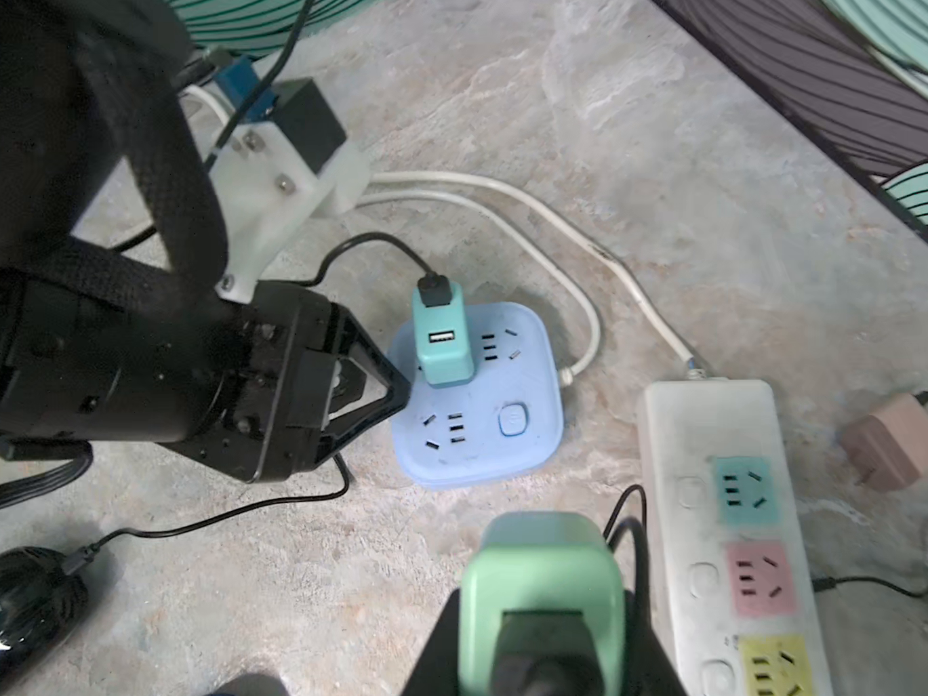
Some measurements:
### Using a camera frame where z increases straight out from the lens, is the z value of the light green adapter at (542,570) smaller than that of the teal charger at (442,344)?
Yes.

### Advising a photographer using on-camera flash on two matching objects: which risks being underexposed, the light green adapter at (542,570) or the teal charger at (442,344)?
The teal charger.

